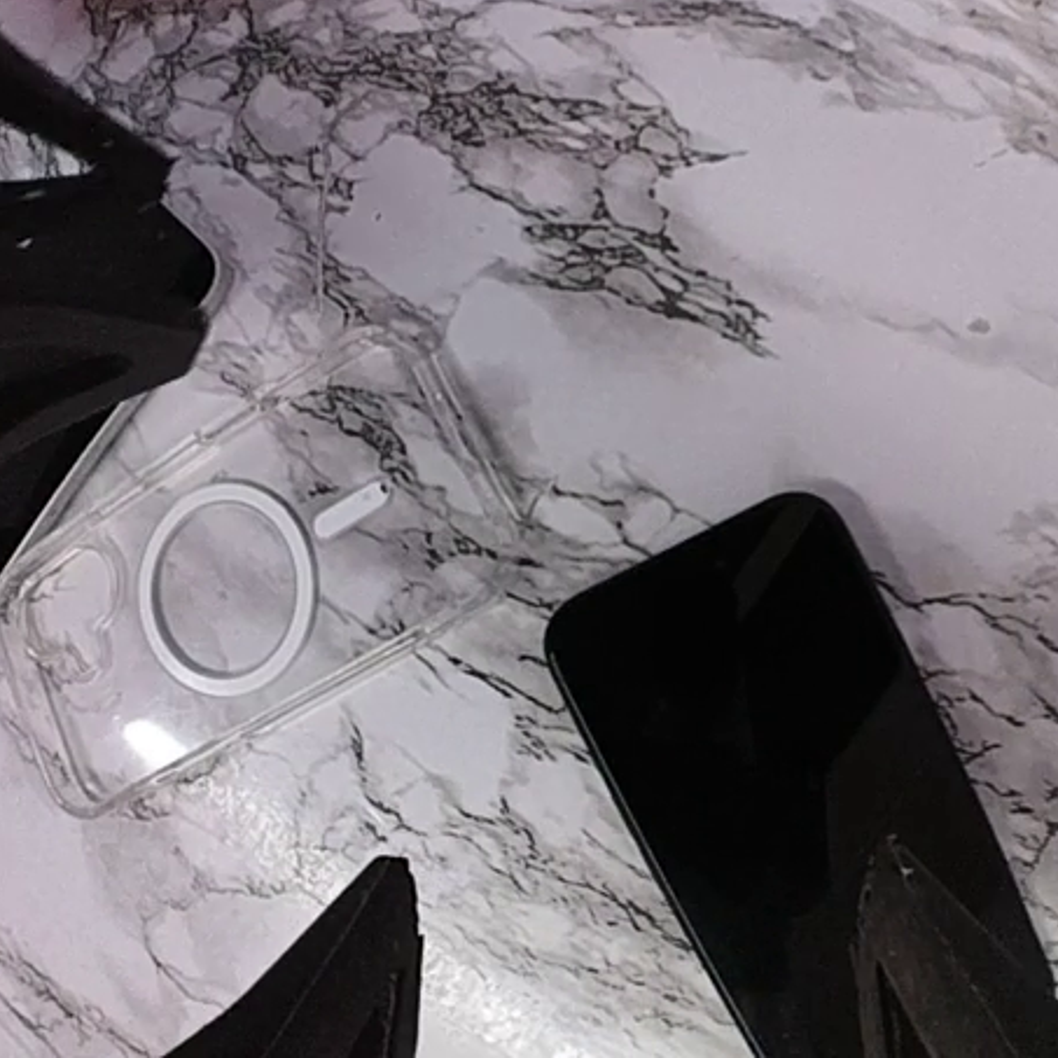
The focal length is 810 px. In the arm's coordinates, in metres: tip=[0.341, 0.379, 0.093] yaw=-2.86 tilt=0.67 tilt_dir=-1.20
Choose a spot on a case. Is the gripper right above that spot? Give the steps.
Case: pixel (332, 521)
Spot straight below the gripper: (662, 804)
Offset right in the image ≈ -0.079 m
Offset up in the image ≈ 0.065 m
Image right, in the arm's axes = (cos(yaw), sin(yaw)) = (cos(-2.86), sin(-2.86)) = (-0.961, -0.278)
Image up, in the arm's axes = (-sin(yaw), cos(yaw)) = (0.278, -0.961)
Move = offset right × image right + offset up × image up = -0.079 × (-0.961, -0.278) + 0.065 × (0.278, -0.961) = (0.094, -0.041) m
Goal = tip + move = (0.341, 0.379) + (0.094, -0.041) = (0.435, 0.338) m
Length of the move = √(0.094² + (-0.041)²) = 0.103 m
Lined up (within 0.02 m)? 0.103 ≥ 0.02, so no
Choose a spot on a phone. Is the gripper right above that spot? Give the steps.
Phone: pixel (741, 685)
Spot straight below the gripper: (662, 804)
Offset right in the image ≈ 0.018 m
Offset up in the image ≈ 0.025 m
Image right, in the arm's axes = (cos(yaw), sin(yaw)) = (cos(-2.86), sin(-2.86)) = (-0.961, -0.278)
Image up, in the arm's axes = (-sin(yaw), cos(yaw)) = (0.278, -0.961)
Move = offset right × image right + offset up × image up = 0.018 × (-0.961, -0.278) + 0.025 × (0.278, -0.961) = (-0.010, -0.029) m
Goal = tip + move = (0.341, 0.379) + (-0.010, -0.029) = (0.331, 0.350) m
Length of the move = √((-0.010)² + (-0.029)²) = 0.031 m
Lined up (within 0.02 m)? 0.031 ≥ 0.02, so no
